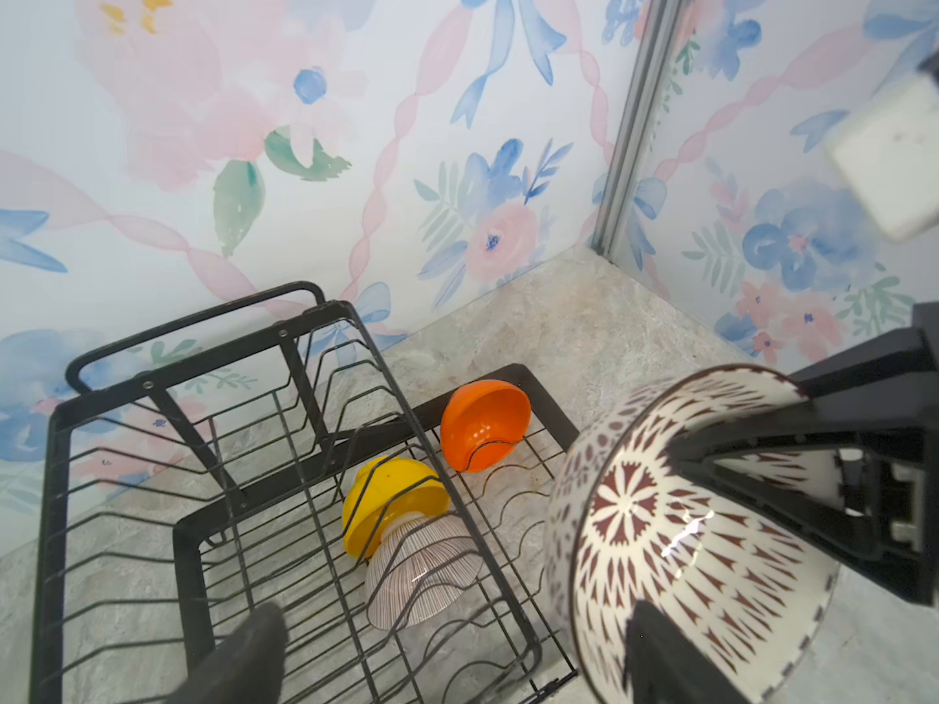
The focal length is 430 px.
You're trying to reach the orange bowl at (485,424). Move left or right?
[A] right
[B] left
[A]
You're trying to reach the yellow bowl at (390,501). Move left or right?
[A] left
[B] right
[A]
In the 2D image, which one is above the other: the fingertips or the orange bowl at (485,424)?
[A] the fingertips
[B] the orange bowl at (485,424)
[B]
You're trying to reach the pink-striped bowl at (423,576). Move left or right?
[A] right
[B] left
[B]
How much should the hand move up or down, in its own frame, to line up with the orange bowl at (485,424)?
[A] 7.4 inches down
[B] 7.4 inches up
[A]
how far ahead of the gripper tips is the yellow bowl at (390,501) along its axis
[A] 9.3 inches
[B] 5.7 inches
[A]
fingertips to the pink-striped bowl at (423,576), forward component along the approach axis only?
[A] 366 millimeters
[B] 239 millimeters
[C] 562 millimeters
[B]
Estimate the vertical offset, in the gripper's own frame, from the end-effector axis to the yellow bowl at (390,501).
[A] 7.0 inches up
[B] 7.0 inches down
[B]
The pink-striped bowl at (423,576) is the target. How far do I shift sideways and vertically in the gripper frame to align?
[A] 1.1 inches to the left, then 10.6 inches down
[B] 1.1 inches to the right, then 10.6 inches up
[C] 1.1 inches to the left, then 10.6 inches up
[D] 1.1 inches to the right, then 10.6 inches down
[A]
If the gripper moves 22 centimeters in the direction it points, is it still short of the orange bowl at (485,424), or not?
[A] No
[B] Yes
[B]
